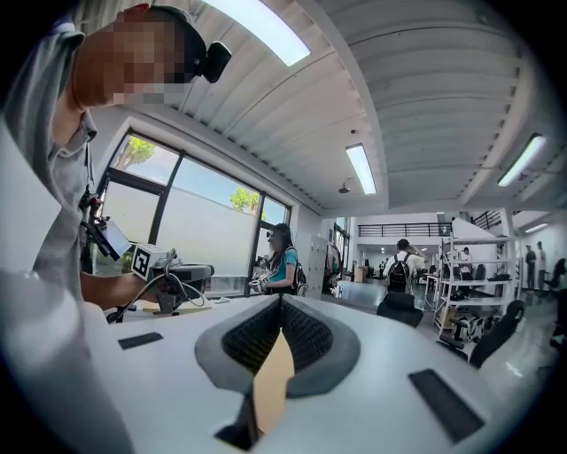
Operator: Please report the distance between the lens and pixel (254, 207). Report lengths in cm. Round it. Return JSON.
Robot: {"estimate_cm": 273}
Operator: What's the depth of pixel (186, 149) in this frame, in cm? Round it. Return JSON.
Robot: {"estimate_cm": 156}
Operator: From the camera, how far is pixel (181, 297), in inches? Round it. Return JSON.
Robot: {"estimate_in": 9}
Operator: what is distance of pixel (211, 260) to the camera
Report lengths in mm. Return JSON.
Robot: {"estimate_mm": 2075}
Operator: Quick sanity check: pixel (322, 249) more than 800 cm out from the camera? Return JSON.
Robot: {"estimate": false}
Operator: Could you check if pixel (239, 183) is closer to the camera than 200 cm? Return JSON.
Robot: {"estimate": false}
